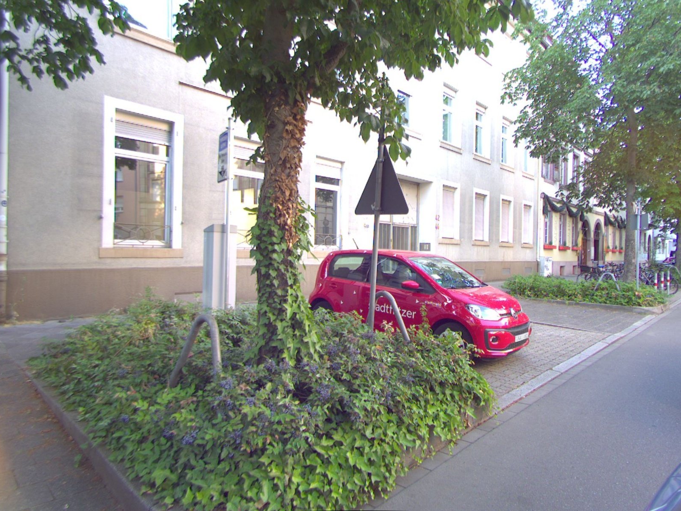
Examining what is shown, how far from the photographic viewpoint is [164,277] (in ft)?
27.8

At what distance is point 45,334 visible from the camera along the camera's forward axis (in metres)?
6.16

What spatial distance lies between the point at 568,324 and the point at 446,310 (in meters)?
4.66

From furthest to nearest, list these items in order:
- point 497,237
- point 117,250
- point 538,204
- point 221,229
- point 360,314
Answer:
point 221,229 → point 538,204 → point 497,237 → point 117,250 → point 360,314

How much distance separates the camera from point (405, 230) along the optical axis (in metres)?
15.9

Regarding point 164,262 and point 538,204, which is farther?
point 538,204

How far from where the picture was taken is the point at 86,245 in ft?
24.9

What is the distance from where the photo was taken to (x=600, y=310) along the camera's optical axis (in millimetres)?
10740

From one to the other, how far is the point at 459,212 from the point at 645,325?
8300 mm

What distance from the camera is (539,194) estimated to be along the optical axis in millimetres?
21817

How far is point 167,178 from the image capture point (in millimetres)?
8725

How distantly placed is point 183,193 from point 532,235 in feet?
60.2

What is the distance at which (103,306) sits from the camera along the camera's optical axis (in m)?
7.73

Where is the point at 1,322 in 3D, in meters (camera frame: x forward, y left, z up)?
(6.67, 5.15, -0.98)

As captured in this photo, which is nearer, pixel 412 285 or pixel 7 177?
pixel 412 285

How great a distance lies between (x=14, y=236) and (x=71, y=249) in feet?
2.58

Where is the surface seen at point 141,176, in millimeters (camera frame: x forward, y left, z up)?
(16511, 7612, 2903)

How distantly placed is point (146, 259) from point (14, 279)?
2009 mm

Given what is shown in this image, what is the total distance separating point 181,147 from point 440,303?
6.15 m

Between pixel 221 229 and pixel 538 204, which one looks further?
pixel 221 229

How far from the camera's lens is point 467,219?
54.6 ft

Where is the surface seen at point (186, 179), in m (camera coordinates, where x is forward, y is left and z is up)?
(8.77, 3.14, 1.49)

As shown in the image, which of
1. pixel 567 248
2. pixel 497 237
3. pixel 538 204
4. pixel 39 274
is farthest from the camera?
pixel 567 248
